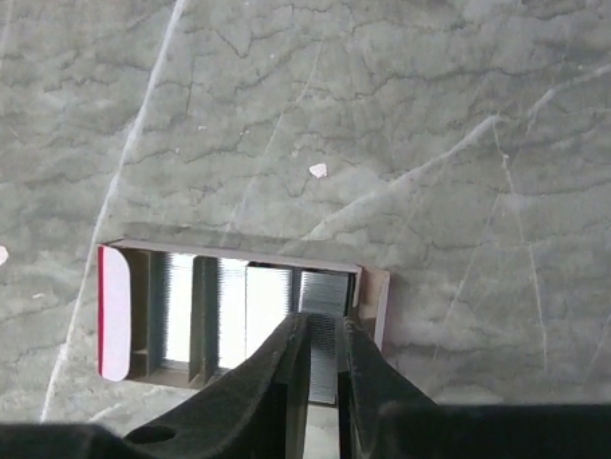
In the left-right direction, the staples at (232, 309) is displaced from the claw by 25 millimetres left.
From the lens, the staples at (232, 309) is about 159 millimetres away.
